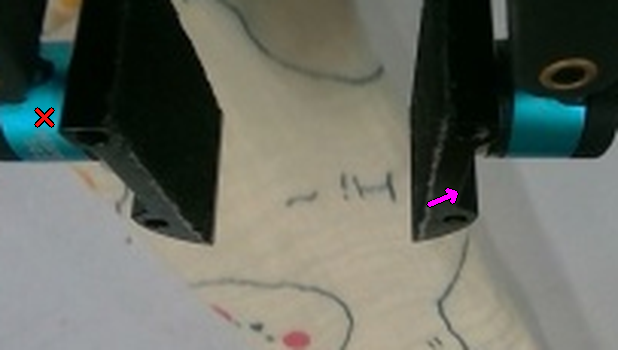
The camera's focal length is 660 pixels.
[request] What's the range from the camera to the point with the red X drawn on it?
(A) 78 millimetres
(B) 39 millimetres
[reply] A
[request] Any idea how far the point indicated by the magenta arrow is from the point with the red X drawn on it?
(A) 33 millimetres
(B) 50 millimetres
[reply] B
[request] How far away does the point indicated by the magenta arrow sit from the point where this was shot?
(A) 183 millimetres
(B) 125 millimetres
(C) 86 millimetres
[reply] C
